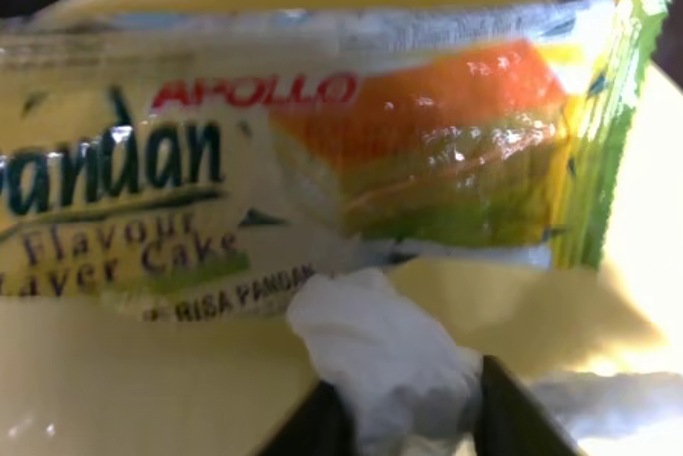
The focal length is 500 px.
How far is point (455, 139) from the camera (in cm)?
9.5
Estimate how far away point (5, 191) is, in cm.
8.1
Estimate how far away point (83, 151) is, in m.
0.08
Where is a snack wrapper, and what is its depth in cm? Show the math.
Pixel: (179, 160)
Edges: (288, 12), (301, 284)
Size in the image = sqrt((301 - 288)**2 + (284 - 12)**2) = 272 px
True size ~ 5.0 cm
Distance from the camera = focal length * true size / size in the image = 500 * 5.0 / 272 = 9.2 cm
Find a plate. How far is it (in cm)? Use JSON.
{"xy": [76, 394], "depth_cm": 9.2}
